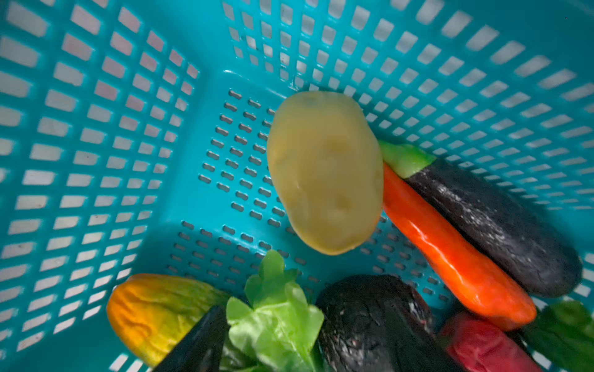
Suppose someone nudged the glossy dark eggplant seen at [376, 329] farther from the gripper. In the camera's view, would it shift right or left? Answer: Right
Would telling the robot to swing its gripper rightward in the camera frame send it away from it or toward it, with respect to the glossy dark eggplant? Answer: Toward it
Plotting raw top-origin pixel (x, y) centers on a standard y-up chart, which point sits nearer the chart's top, the glossy dark eggplant or the yellow potato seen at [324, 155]? Answer: The glossy dark eggplant
